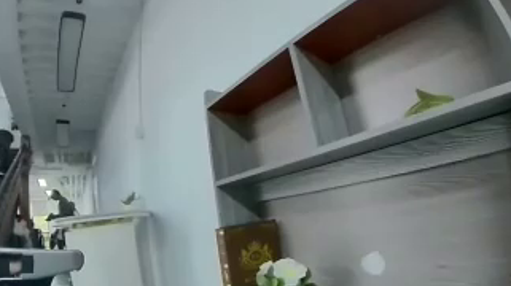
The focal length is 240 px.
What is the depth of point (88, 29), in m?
1.909
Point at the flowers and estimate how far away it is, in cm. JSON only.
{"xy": [284, 277], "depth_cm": 41.9}
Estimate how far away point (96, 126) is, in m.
3.967
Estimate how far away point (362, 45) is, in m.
0.428
